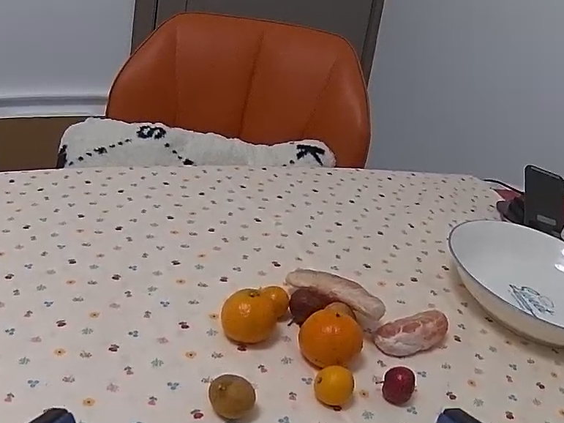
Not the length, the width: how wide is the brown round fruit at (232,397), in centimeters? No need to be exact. ~3 centimeters
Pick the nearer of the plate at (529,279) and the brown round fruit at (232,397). the brown round fruit
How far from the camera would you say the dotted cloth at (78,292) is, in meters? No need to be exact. ~0.40 meters
